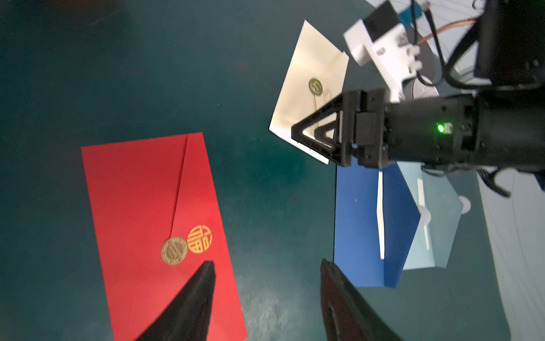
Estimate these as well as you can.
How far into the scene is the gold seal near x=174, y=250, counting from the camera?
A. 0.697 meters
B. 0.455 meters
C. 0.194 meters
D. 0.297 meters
C
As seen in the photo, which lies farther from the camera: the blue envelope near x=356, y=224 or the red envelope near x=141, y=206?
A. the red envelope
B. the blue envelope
B
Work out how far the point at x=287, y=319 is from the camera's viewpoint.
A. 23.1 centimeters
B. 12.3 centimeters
A
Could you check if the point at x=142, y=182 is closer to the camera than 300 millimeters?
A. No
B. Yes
B
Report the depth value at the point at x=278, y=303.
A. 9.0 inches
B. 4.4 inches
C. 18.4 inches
A
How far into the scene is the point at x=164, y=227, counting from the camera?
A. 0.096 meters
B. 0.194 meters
B
